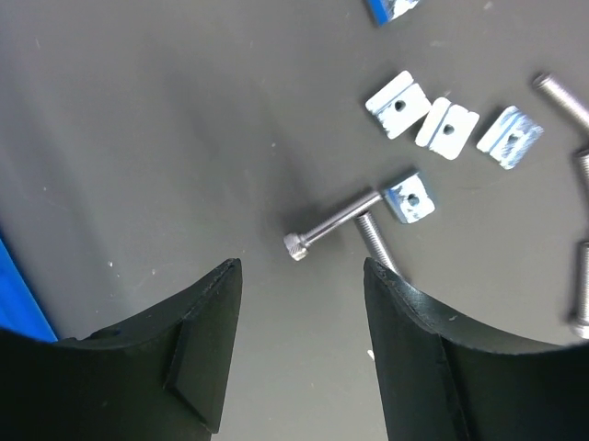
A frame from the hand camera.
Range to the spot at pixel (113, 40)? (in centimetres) The distance between the lens and the spot at pixel (113, 40) is 14.3 centimetres.
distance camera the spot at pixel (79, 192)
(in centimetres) The depth at the spot at pixel (79, 192) is 16.4 centimetres.
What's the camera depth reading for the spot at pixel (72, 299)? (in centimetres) Seen from the camera, the spot at pixel (72, 299) lies at a depth of 18.3 centimetres.
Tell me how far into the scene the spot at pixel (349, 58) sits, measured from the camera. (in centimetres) The distance between the lens and the spot at pixel (349, 58) is 14.5 centimetres.
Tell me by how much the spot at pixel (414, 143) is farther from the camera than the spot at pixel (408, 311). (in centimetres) Measured from the camera, the spot at pixel (414, 143) sits behind the spot at pixel (408, 311) by 6.6 centimetres.
